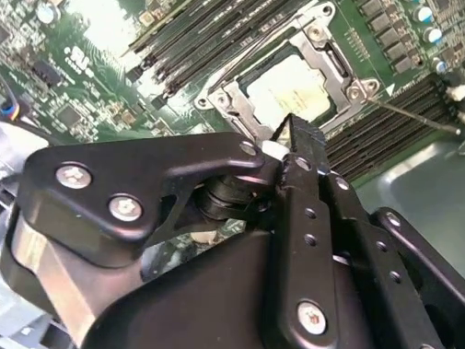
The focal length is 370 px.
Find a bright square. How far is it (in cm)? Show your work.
Location: (289, 91)
Opposite edges: (257, 117), (321, 75)
Apparent size = sqrt((321 - 257)^2 + (117 - 75)^2) = 77 px
Actual size: about 4.8 cm
Distance = focal length * actual size / apparent size = 370 * 4.8 / 77 = 23.1 cm
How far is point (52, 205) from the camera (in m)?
0.065
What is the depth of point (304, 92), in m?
0.228
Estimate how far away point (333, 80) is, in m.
0.226
